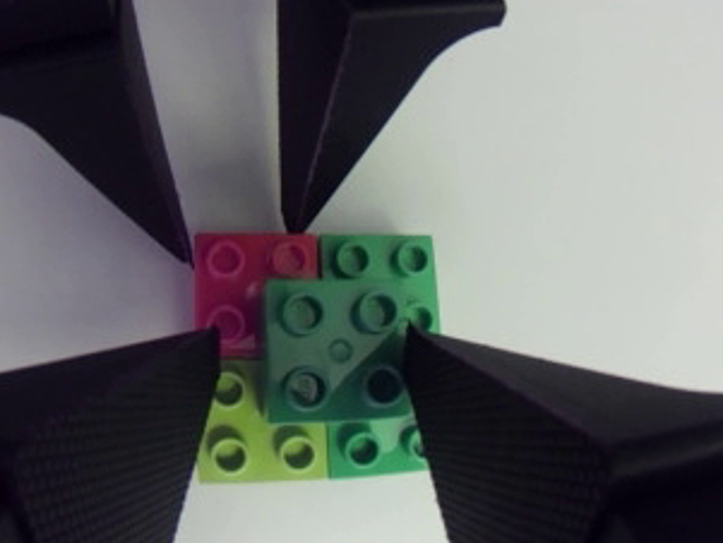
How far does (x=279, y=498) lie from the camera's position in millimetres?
141

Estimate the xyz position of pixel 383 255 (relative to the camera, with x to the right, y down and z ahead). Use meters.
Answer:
(0.006, -0.005, 0.161)

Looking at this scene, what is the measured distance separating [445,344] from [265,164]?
0.079 meters

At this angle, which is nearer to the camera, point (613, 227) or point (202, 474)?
point (202, 474)

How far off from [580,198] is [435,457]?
0.115m

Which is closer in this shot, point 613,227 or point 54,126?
point 54,126

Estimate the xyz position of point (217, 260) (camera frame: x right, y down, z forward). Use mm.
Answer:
(-35, -2, 130)

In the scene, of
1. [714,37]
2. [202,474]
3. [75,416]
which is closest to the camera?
[75,416]

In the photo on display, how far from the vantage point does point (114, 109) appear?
3.10 inches

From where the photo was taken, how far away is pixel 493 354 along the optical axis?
108 millimetres

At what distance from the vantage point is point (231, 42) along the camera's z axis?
16.7cm

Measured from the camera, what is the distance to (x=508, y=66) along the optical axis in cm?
19.4

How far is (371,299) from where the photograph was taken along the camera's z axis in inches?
5.84

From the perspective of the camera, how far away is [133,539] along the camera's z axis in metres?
0.080

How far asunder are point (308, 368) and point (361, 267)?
32mm

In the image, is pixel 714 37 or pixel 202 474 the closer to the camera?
pixel 202 474

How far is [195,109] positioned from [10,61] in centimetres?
9.6

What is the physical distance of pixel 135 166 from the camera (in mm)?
94

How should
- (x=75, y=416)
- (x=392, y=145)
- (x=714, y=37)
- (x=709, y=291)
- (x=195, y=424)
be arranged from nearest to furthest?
1. (x=75, y=416)
2. (x=195, y=424)
3. (x=392, y=145)
4. (x=709, y=291)
5. (x=714, y=37)

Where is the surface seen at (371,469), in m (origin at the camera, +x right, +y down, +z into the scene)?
(0.003, 0.057, 0.151)

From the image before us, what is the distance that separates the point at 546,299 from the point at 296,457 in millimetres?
94

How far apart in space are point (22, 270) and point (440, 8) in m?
0.130

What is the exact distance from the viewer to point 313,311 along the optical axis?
14.6 centimetres
